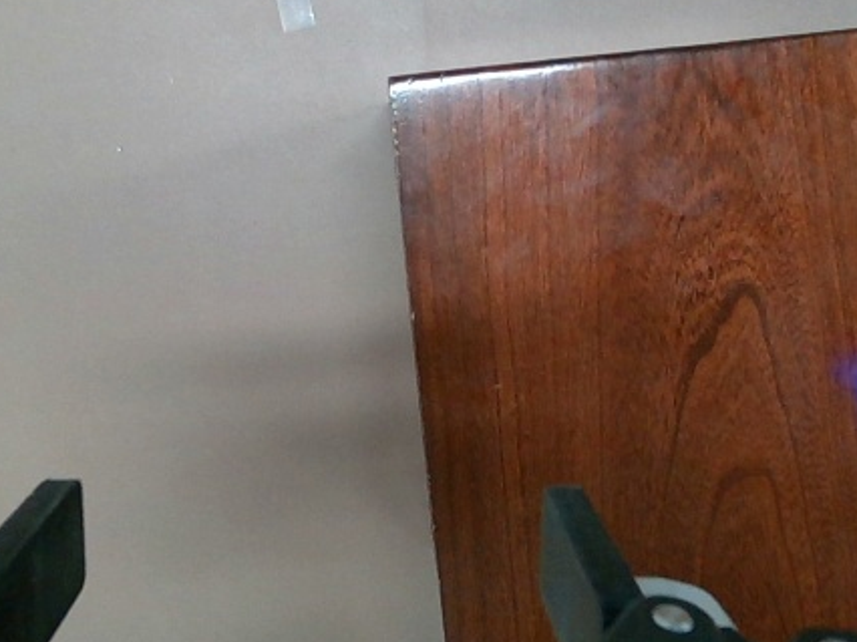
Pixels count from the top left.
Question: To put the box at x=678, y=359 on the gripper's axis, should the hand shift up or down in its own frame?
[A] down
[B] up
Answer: [A]

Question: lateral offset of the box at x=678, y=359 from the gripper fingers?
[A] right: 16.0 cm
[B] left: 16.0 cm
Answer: [A]

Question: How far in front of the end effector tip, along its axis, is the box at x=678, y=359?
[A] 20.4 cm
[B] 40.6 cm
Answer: [A]

